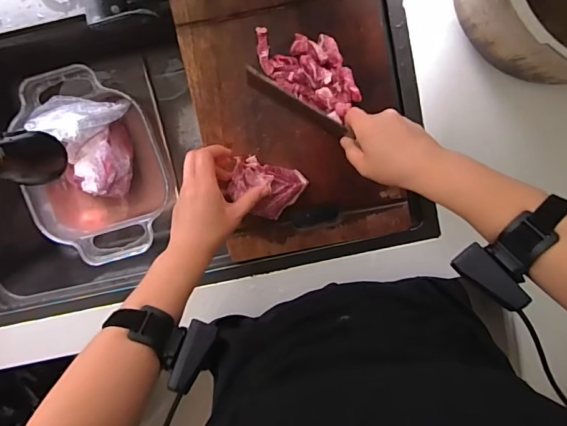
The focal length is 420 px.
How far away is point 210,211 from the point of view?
1.603 ft

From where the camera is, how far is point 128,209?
784mm

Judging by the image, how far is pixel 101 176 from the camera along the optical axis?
717 mm

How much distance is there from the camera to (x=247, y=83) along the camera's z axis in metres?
0.551

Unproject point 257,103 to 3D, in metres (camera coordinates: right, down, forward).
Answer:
(-0.035, -0.146, 0.559)

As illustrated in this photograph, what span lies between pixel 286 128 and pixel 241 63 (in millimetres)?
102

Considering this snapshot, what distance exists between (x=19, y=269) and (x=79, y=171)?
0.659 ft

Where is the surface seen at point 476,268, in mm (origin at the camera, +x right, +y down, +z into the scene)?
(182, 52, 400)

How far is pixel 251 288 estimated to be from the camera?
62.4 centimetres

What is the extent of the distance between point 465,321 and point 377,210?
0.192m

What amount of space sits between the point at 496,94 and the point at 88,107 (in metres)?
0.602

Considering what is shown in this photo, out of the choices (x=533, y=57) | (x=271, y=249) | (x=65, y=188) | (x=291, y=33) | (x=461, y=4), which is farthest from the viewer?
(x=65, y=188)

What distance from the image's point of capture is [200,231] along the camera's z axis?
0.482 m

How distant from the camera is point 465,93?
21.83 inches

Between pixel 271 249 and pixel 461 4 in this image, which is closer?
pixel 461 4

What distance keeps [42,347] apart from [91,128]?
372 mm

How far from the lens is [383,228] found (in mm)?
596

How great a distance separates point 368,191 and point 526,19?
277mm

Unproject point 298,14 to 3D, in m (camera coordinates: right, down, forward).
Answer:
(0.019, -0.257, 0.536)

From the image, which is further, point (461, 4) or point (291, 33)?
point (291, 33)

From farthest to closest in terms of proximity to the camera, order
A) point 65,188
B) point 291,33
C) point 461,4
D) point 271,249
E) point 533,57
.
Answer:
point 65,188 → point 271,249 → point 291,33 → point 461,4 → point 533,57

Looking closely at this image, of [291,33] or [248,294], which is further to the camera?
[248,294]

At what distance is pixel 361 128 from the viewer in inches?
18.48
